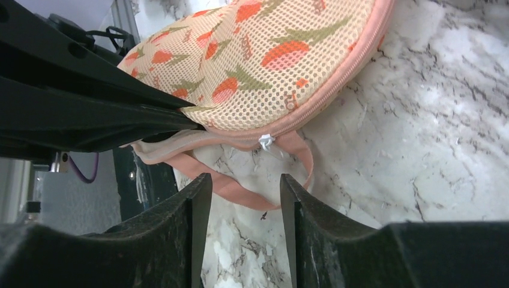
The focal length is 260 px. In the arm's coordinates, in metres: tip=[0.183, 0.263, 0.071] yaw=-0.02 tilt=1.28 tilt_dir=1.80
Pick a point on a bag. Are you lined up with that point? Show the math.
Bag: pixel (259, 58)
Spot straight below the gripper: (299, 189)
Gap right in the image ≈ 0.013 m (measured parallel to the ground, though from here the point appears left of the landing spot)
Gap up in the image ≈ 0.074 m
Image right, in the arm's axes = (cos(yaw), sin(yaw)) = (cos(-0.02), sin(-0.02)) = (1.000, -0.020)
Image up, in the arm's axes = (-sin(yaw), cos(yaw)) = (0.020, 1.000)
Move = gap right × image right + gap up × image up = 0.013 × (1.000, -0.020) + 0.074 × (0.020, 1.000) = (0.014, 0.074) m
Goal = tip + move = (0.183, 0.263) + (0.014, 0.074) = (0.197, 0.337) m
Distance to move = √(0.014² + 0.074²) = 0.075 m
Lined up (within 0.02 m)? 0.075 ≥ 0.02, so no
